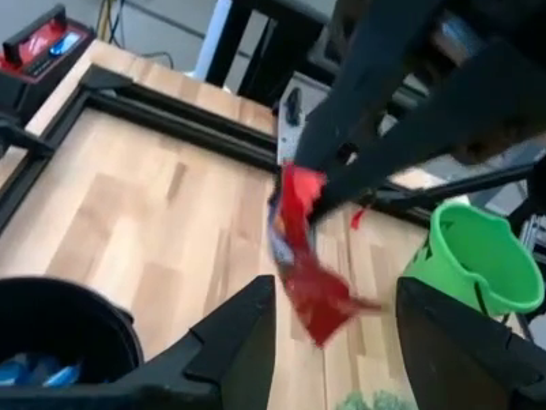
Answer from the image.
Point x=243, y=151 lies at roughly twenty-seven inches from the camera.
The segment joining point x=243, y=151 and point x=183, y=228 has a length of seven inches.
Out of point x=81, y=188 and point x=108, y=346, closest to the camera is point x=108, y=346.
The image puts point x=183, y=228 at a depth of twenty-two inches.
